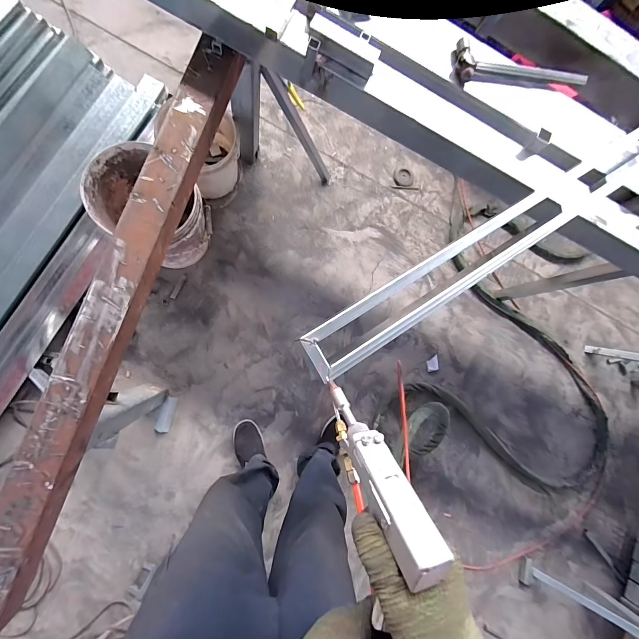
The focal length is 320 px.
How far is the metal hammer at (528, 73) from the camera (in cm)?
74.7
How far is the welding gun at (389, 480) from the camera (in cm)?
34.7
